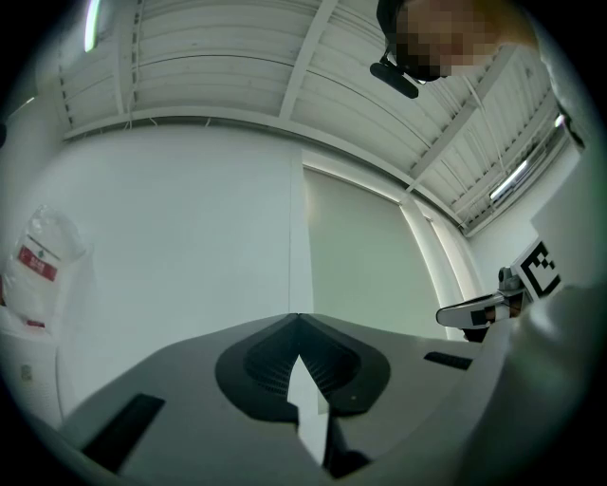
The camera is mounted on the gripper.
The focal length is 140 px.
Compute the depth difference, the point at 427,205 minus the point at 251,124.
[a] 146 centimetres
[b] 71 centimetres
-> b
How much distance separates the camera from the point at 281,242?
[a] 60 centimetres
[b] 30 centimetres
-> a
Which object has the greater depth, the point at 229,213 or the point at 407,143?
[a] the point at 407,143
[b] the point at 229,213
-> a
